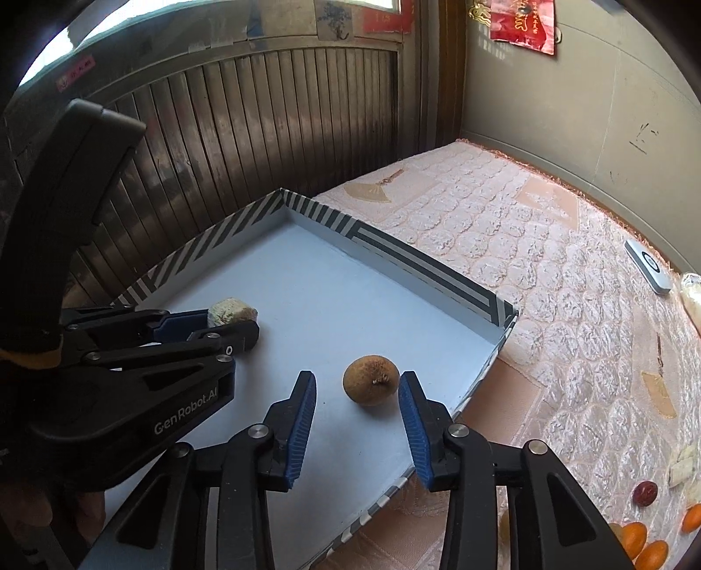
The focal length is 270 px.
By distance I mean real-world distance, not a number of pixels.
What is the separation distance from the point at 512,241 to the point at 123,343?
1.052ft

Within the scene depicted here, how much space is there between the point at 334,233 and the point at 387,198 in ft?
0.336

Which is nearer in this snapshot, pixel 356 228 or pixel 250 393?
pixel 250 393

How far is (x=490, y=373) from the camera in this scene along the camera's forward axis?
5.84 inches

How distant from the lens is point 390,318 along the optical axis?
0.176 m

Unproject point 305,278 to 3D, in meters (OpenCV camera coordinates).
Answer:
(-0.036, -0.025, 0.202)

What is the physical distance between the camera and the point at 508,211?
26.3 centimetres

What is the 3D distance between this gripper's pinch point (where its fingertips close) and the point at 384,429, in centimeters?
3.0

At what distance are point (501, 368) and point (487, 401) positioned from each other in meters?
0.026

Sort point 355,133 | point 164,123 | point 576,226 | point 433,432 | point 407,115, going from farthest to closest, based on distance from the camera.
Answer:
point 407,115
point 355,133
point 576,226
point 164,123
point 433,432

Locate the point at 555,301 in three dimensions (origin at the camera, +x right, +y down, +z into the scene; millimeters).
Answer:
(170, -9, 180)

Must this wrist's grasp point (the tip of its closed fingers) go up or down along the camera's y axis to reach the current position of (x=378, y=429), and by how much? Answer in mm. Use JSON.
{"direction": "down", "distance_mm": 25}

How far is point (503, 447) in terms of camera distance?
0.230 feet

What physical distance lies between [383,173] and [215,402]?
33.4cm

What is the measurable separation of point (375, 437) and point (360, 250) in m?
0.135

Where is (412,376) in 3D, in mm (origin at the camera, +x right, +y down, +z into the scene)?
(27, 29, 115)

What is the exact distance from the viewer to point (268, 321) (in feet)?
0.588

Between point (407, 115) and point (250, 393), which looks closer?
point (250, 393)

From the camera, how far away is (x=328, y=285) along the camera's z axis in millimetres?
197

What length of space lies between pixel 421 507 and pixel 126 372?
13.9 cm

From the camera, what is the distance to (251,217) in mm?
224

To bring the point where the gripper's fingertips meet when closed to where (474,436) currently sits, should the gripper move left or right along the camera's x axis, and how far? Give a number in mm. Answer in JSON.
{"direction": "right", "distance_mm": 38}

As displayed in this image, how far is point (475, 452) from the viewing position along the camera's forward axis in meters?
0.065

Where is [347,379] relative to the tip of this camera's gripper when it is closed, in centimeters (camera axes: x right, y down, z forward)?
(-0.3, -0.2, 0.3)

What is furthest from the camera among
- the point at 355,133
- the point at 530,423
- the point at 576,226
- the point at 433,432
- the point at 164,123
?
the point at 355,133

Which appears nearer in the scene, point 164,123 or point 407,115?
point 164,123

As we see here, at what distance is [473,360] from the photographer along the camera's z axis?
153 millimetres
